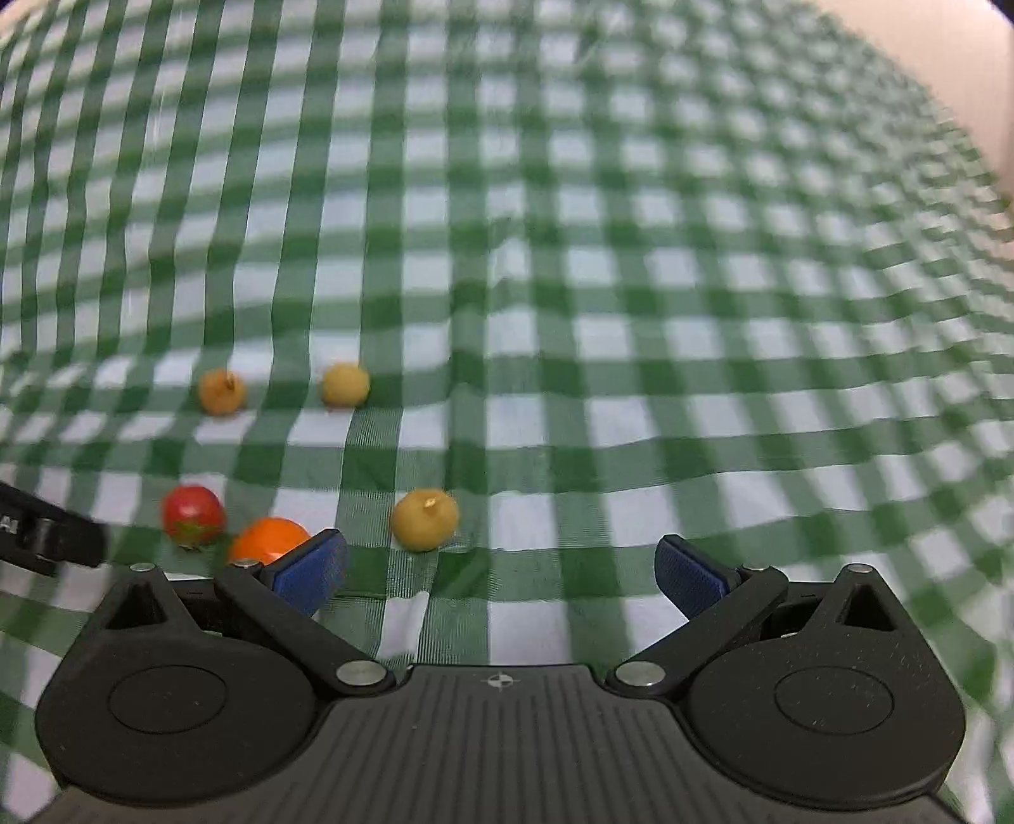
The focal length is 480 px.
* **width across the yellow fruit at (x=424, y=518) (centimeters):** 3.0
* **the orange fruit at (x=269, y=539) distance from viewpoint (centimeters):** 16.0
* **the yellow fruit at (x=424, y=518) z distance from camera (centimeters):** 19.4
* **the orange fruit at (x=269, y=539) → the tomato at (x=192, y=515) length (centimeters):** 5.2
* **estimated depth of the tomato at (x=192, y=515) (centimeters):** 17.5
